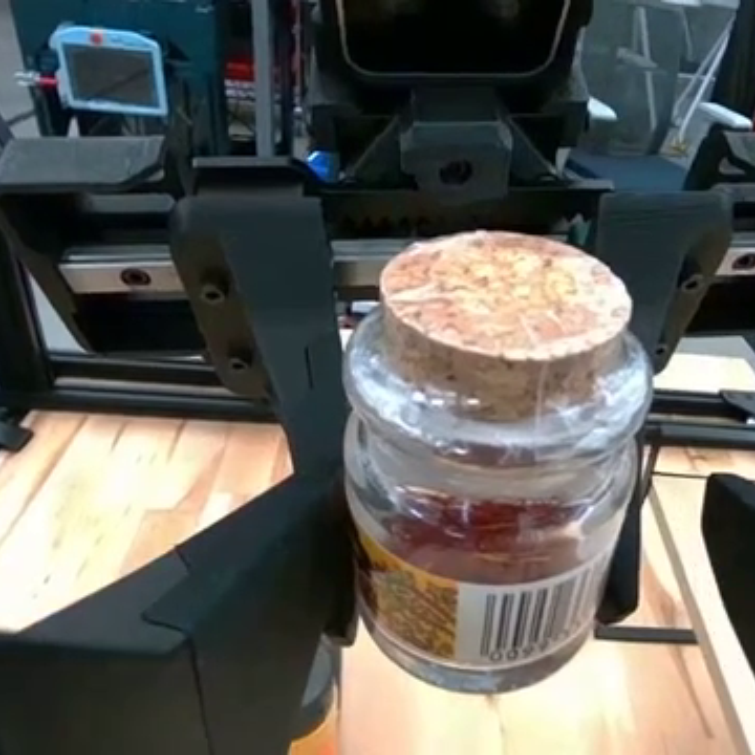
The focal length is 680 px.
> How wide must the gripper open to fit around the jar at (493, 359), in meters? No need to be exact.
Roughly 0.04 meters.
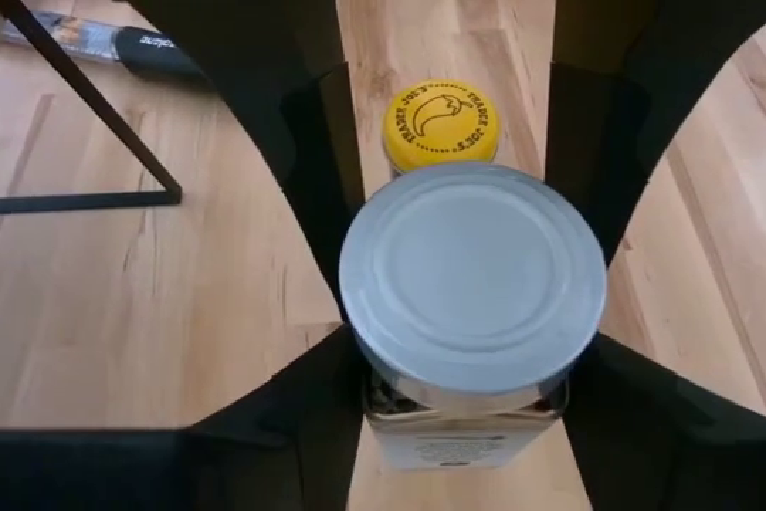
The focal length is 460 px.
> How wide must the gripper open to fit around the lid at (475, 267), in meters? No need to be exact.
Roughly 0.04 meters.
